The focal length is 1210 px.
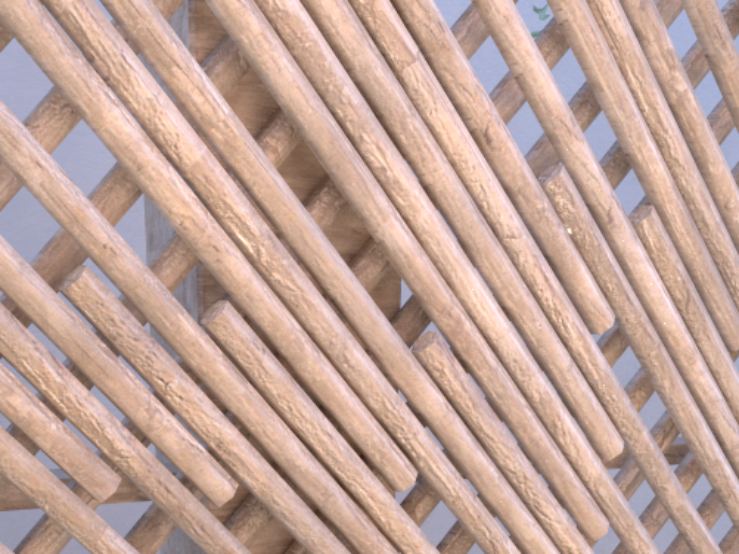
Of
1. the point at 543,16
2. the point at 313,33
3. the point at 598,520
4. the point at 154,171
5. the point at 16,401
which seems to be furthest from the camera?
the point at 543,16

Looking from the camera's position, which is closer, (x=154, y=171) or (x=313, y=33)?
(x=154, y=171)

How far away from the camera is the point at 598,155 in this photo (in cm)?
331

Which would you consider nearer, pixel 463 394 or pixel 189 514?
pixel 189 514

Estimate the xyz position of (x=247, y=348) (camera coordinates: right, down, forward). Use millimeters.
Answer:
(-120, 68, 1260)

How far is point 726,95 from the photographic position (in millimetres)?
1622

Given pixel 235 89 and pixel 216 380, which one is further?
pixel 235 89

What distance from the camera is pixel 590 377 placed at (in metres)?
1.51

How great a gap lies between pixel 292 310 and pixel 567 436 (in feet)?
1.28

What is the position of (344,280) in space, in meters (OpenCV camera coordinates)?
(-0.02, 0.01, 1.32)

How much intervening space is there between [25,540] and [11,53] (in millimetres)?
1649

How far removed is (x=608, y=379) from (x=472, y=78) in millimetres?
367

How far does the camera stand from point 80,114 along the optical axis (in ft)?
3.93

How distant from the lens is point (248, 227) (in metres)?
1.26

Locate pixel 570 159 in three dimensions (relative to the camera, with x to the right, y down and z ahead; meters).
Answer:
(0.22, -0.12, 1.48)

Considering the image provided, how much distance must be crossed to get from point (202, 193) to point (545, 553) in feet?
1.89

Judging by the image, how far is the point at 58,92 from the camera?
123 cm

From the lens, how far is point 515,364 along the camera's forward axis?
1.45 metres

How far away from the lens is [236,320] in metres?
1.26

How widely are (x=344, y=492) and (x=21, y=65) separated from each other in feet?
5.34

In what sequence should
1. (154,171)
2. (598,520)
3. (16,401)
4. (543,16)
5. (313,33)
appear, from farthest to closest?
(543,16) → (598,520) → (313,33) → (154,171) → (16,401)

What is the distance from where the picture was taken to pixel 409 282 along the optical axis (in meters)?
1.38

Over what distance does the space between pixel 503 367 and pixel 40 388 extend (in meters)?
0.54
